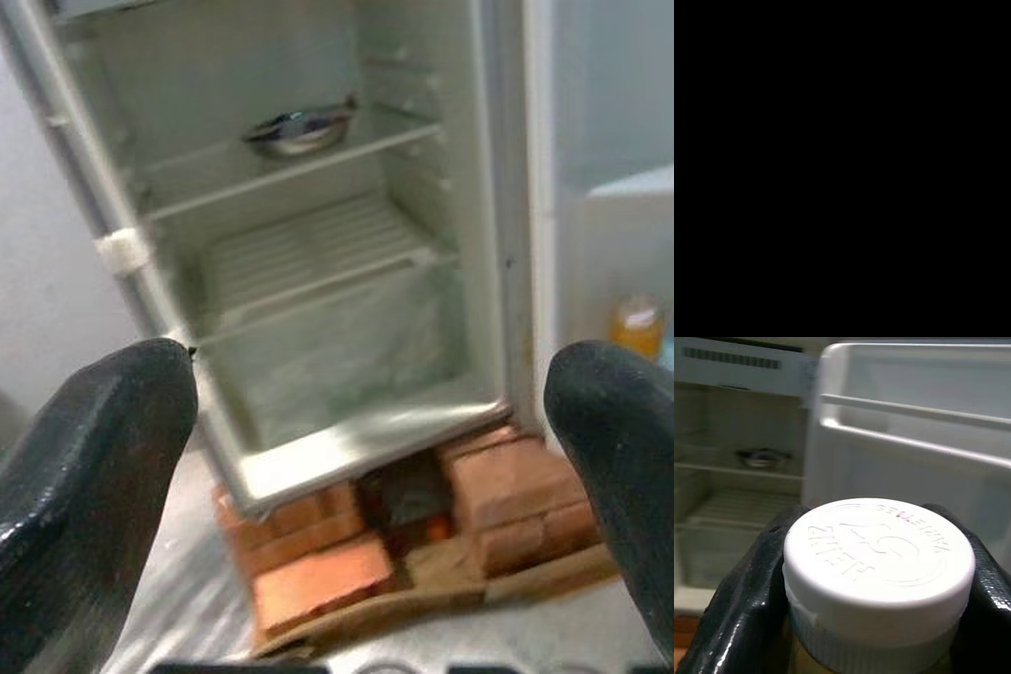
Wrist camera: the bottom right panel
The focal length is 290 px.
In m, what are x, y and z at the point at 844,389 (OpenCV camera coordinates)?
(0.003, -0.195, 0.473)

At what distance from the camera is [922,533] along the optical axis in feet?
0.213

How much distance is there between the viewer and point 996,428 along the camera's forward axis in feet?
1.119

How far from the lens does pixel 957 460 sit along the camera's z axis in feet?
1.268

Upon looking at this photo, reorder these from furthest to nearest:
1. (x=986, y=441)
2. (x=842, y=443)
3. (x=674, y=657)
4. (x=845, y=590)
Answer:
1. (x=674, y=657)
2. (x=842, y=443)
3. (x=986, y=441)
4. (x=845, y=590)

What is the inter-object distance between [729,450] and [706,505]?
0.219 metres

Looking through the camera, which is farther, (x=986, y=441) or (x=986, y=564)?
(x=986, y=441)

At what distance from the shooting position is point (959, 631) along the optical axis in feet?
0.210

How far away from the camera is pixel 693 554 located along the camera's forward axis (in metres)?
0.843

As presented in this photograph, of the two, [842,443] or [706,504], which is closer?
[842,443]

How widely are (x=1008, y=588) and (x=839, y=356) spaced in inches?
18.78

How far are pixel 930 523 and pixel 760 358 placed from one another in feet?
2.312

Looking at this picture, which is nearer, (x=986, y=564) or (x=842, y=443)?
(x=986, y=564)

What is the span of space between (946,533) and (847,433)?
0.432m

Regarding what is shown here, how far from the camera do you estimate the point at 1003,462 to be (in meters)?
0.348

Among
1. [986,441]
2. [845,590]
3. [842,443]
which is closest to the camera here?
[845,590]

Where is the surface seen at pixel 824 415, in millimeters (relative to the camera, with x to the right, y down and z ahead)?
(-30, -150, 474)

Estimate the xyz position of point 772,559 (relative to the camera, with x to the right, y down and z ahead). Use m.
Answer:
(-0.016, 0.012, 0.065)

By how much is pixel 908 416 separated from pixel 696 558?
29.61 inches

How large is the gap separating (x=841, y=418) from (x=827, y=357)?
0.318 feet

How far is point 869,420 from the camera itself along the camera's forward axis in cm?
44.9

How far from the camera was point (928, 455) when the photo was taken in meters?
0.412

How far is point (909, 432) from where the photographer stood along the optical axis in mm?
409
